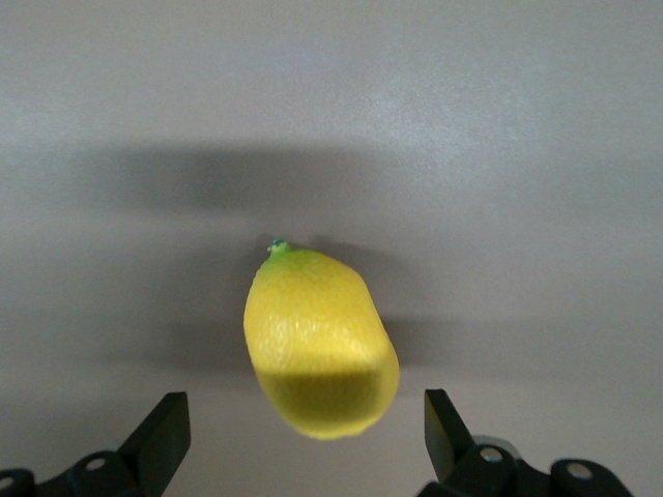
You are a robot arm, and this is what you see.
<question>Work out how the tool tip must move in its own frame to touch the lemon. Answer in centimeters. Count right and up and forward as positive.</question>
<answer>[0.6, 2.1, -0.4]</answer>
